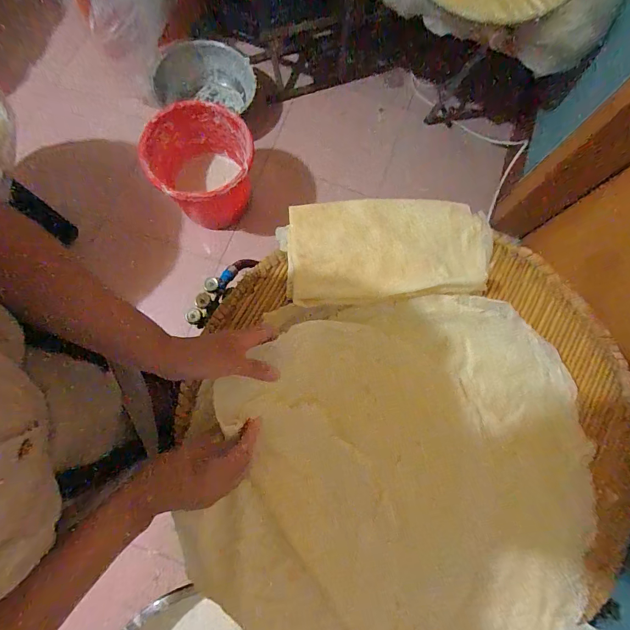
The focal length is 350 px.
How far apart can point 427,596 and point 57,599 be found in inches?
15.60

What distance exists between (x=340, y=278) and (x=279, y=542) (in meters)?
0.367

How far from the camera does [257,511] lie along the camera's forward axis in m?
0.464

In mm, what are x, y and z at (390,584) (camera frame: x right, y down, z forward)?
(94, 333, 440)

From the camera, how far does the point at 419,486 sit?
46.7 centimetres

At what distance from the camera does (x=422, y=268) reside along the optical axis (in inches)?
20.67

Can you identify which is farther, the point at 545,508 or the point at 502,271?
the point at 502,271

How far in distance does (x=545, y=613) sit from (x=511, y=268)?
1.460ft

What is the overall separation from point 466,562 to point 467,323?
30.7cm

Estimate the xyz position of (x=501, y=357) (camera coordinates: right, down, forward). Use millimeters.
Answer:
(267, 60, 503)

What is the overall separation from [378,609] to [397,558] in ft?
0.194

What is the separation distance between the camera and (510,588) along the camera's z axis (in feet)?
1.438

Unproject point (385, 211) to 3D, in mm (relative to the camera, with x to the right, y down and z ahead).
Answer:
(109, -161, 543)

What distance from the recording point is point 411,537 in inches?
17.82

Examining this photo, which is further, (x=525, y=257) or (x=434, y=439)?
(x=525, y=257)

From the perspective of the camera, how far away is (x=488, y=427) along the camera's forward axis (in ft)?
1.579

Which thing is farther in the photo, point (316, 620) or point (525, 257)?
point (525, 257)

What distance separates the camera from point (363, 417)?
493 millimetres

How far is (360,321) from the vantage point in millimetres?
507

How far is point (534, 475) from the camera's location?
1.524ft

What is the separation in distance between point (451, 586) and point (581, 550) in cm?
17.0
